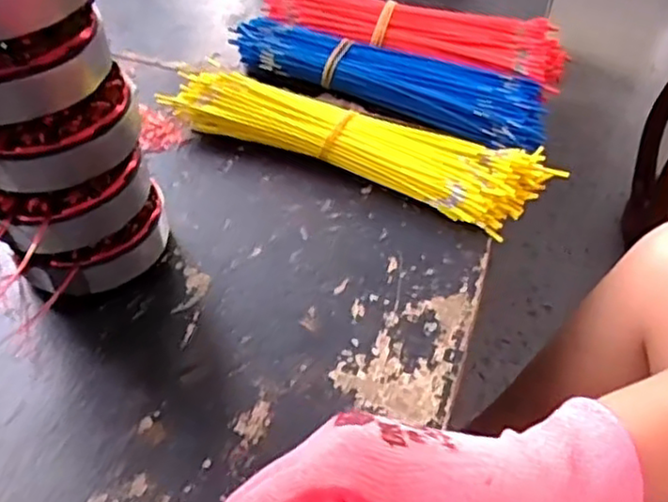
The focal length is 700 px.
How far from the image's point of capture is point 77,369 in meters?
0.39

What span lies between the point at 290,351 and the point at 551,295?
0.89 metres

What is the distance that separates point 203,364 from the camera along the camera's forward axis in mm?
386

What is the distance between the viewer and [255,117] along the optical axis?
19.50 inches

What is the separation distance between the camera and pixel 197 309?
1.346 ft

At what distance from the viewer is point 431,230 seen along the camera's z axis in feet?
1.48

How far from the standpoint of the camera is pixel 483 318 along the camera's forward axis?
3.533 feet

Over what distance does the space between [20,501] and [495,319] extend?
84.8cm

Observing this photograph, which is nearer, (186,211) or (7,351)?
(7,351)

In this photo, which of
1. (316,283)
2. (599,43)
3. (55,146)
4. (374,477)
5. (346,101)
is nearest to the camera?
(374,477)

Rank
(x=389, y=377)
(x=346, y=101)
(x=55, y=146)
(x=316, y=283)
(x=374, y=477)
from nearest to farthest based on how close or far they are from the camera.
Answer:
(x=374, y=477) < (x=55, y=146) < (x=389, y=377) < (x=316, y=283) < (x=346, y=101)

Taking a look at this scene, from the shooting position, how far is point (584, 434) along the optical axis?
255 mm

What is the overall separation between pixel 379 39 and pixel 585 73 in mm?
1121

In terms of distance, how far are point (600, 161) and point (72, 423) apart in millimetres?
1216

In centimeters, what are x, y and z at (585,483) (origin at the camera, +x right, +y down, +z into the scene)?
(8.9, 8.3, 24.1)

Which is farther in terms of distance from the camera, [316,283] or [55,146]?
[316,283]

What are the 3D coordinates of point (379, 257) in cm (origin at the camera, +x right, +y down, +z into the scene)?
(2.9, 0.4, 43.6)

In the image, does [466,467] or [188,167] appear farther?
[188,167]

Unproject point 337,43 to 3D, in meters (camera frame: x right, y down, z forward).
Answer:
(0.004, -0.165, 0.555)

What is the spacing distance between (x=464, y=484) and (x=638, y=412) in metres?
0.10

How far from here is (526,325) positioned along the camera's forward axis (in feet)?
3.58

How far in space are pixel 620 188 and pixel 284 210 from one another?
1040mm

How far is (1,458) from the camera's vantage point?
1.158 ft
